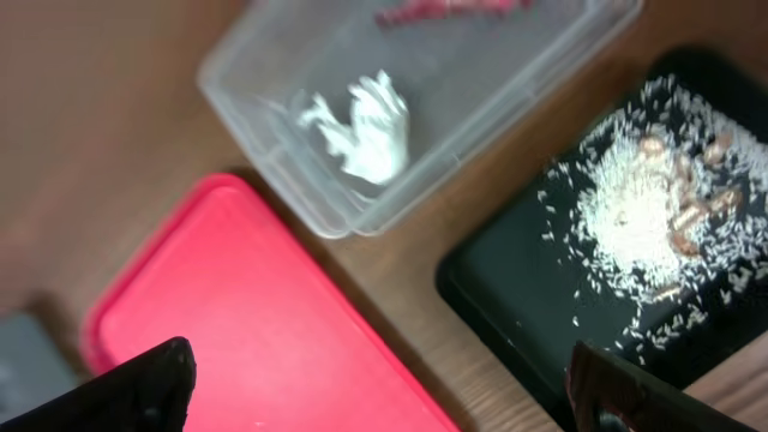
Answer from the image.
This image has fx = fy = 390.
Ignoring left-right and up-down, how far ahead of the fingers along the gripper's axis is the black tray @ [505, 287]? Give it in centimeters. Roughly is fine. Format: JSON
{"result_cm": 22}
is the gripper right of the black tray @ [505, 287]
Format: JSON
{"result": false}
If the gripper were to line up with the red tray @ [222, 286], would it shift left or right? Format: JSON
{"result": "left"}
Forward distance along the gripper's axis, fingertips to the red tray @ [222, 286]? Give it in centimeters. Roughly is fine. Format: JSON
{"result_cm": 28}
